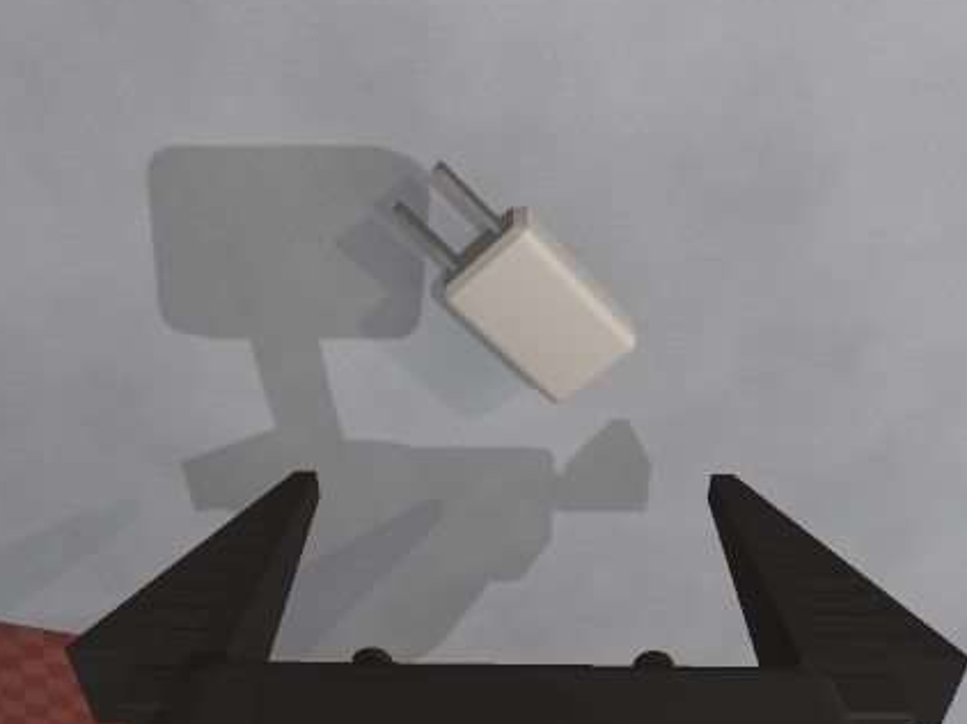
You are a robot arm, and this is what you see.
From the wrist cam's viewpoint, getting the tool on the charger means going up.
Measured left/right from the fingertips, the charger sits 0.3 centimeters to the right.
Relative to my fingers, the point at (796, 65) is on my right.
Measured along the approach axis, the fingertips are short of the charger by 2.8 centimeters.
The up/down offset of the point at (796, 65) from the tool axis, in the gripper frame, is 7.1 centimeters up.
